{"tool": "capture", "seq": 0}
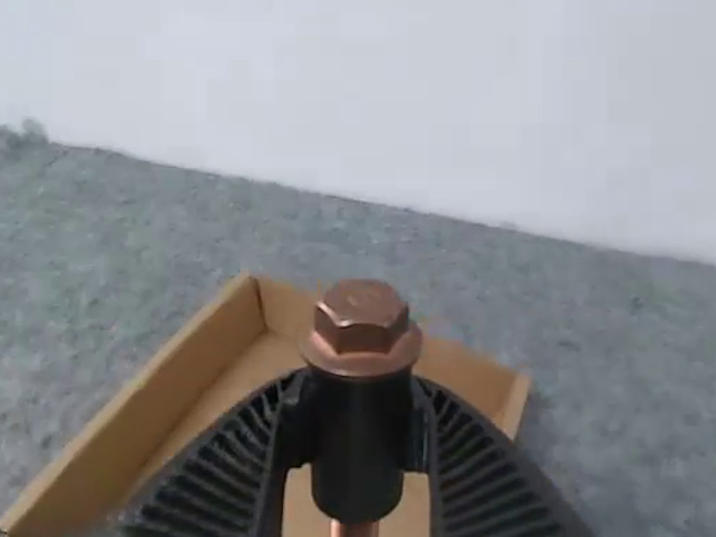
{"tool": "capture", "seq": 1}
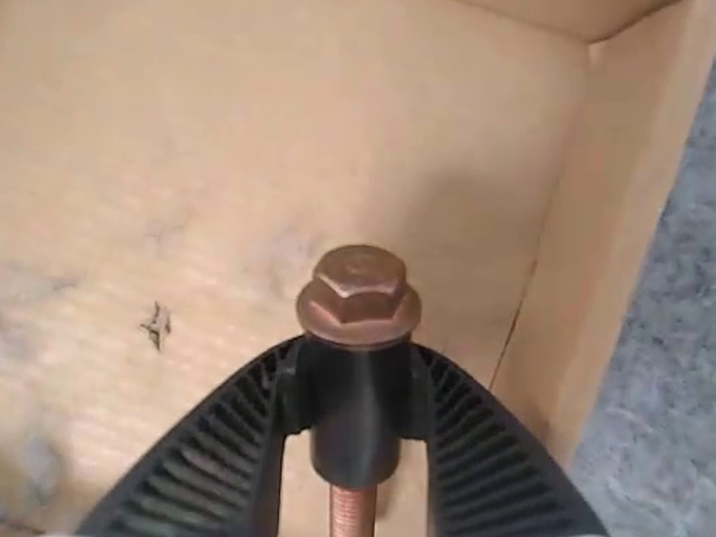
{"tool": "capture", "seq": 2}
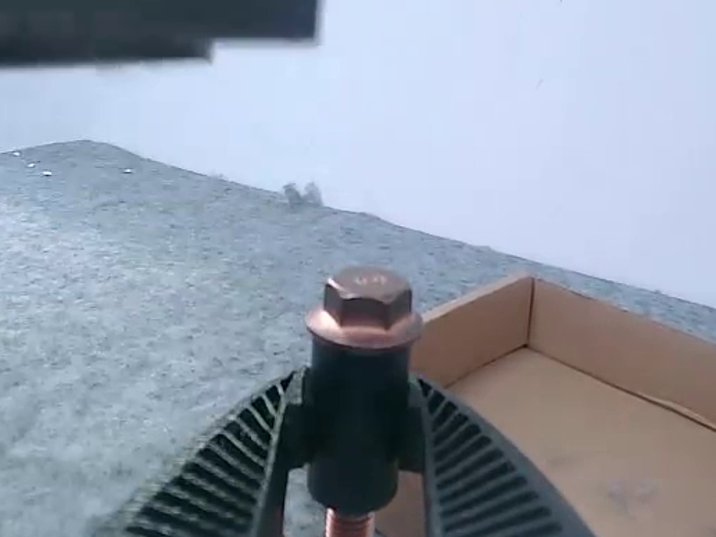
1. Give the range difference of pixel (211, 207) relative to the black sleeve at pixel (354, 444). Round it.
The front-to-back separation from the black sleeve at pixel (354, 444) back to pixel (211, 207) is 39 centimeters.
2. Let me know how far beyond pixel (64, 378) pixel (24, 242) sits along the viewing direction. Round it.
Measured from the camera, pixel (24, 242) sits behind pixel (64, 378) by 14 centimeters.
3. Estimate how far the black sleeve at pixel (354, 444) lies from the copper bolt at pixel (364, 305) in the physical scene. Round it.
The segment joining the copper bolt at pixel (364, 305) and the black sleeve at pixel (354, 444) has a length of 3 centimeters.
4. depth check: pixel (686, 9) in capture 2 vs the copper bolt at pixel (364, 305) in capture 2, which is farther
Checking pixel (686, 9) in capture 2 against the copper bolt at pixel (364, 305) in capture 2, the farther from the camera turns out to be pixel (686, 9) in capture 2.
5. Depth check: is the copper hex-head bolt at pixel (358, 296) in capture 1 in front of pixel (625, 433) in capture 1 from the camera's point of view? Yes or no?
Yes
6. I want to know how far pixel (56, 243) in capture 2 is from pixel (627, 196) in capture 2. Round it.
The Euclidean distance from pixel (56, 243) in capture 2 to pixel (627, 196) in capture 2 measures 37 centimeters.
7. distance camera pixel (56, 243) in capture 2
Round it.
The range from the camera to pixel (56, 243) in capture 2 is 42 centimeters.
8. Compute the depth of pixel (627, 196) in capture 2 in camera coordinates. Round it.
The depth at pixel (627, 196) in capture 2 is 40 centimeters.
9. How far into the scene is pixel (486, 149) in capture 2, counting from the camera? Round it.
The depth of pixel (486, 149) in capture 2 is 44 centimeters.
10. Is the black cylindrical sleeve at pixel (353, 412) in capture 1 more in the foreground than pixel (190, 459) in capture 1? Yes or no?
No
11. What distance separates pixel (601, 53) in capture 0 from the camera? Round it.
Pixel (601, 53) in capture 0 has a depth from the camera of 32 centimeters.
